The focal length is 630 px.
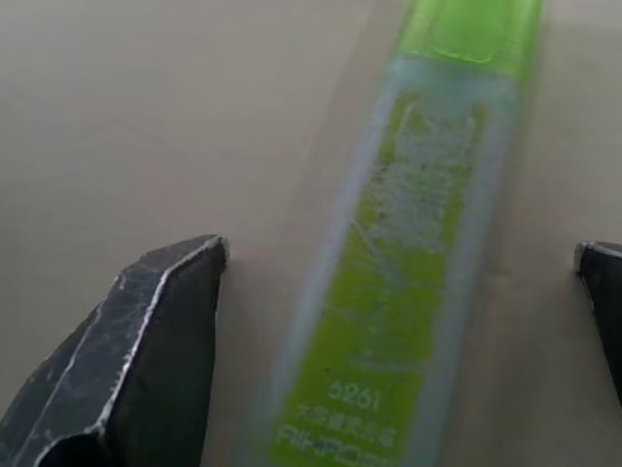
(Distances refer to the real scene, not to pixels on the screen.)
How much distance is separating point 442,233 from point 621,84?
0.178 ft

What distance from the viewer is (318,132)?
0.379 feet

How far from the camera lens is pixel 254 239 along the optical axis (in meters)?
0.106

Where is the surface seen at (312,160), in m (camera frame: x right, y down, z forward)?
(0.000, -0.013, 0.113)

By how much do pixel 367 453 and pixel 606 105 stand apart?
0.077 m

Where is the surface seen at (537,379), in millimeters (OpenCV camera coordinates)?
(34, 22, 93)

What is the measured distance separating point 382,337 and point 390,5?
7.6 cm

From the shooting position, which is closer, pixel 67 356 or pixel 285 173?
pixel 67 356

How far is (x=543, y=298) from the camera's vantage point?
98mm

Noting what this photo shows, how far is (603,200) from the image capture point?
0.104m

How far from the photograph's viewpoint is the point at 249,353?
3.87 inches

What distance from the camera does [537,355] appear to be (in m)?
0.094

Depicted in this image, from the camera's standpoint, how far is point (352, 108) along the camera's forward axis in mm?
117

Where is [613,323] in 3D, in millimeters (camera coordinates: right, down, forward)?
(44, 13, 88)

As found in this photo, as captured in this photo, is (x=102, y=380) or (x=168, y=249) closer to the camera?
(x=102, y=380)

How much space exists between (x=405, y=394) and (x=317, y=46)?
0.239 feet

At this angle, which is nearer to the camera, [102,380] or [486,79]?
[102,380]

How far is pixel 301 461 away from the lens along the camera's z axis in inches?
3.11

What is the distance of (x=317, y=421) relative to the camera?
81 mm

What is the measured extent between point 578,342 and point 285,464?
0.157 feet
